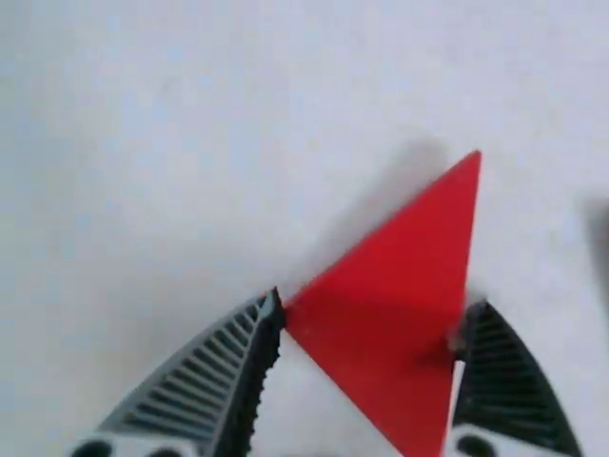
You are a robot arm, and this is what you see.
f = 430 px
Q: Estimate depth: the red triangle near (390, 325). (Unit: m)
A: Somewhere near 0.118 meters.
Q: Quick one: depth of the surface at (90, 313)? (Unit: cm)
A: Maybe 13.4 centimeters.
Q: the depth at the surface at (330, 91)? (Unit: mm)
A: 110 millimeters.
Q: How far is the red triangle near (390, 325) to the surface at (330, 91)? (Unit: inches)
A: 2.5 inches
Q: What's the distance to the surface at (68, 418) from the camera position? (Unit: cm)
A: Approximately 14.4 centimeters.
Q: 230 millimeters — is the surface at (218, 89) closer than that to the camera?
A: Yes
